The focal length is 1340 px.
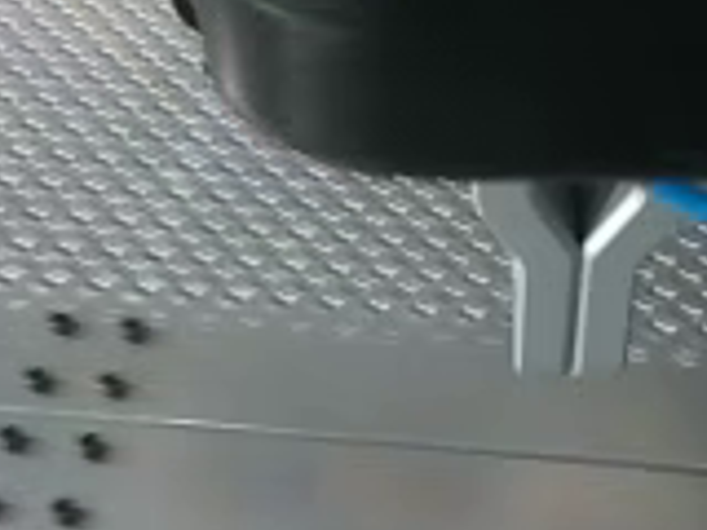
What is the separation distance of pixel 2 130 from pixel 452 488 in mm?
301

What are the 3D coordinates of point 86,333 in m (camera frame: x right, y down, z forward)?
(-0.109, 0.028, 0.563)

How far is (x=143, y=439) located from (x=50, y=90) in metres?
0.232

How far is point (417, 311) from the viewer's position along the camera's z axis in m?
0.563

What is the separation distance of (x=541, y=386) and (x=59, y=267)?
21.6cm

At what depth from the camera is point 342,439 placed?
0.516 meters

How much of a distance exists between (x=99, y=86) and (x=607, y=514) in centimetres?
34.6

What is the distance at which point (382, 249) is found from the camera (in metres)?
0.589

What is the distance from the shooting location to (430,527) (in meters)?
0.484

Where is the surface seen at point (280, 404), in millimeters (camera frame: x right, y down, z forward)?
(-28, 55, 530)

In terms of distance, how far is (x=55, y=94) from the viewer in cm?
67.8

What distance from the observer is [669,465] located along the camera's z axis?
497 mm

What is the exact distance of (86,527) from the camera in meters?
0.495

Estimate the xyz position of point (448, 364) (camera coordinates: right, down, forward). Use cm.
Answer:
(3.8, 4.0, 53.9)

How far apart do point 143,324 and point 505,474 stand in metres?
0.167

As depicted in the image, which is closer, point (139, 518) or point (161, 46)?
point (139, 518)

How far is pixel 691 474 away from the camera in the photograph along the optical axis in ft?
1.616

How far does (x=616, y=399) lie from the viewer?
52.0 cm

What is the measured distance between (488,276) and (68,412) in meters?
0.181
